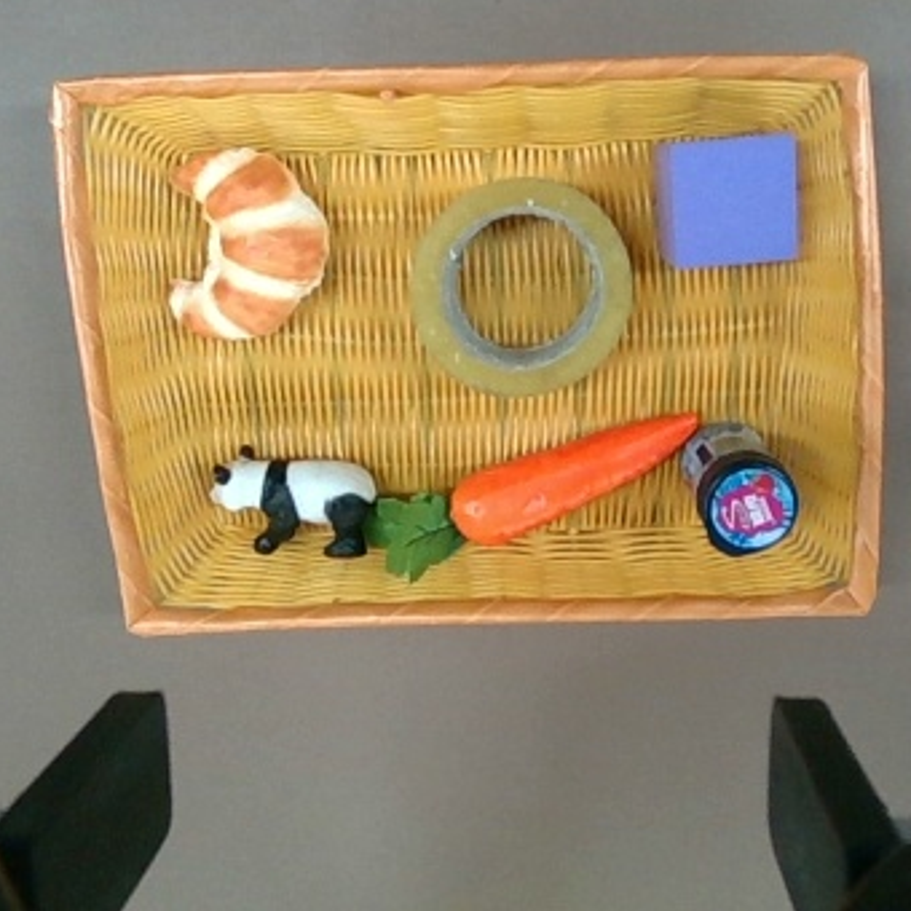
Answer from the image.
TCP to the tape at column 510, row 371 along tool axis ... 0.37 m
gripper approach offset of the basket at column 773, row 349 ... 0.41 m
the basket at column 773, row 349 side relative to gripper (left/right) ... right
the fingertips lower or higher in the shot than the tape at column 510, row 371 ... lower
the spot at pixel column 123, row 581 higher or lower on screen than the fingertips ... higher
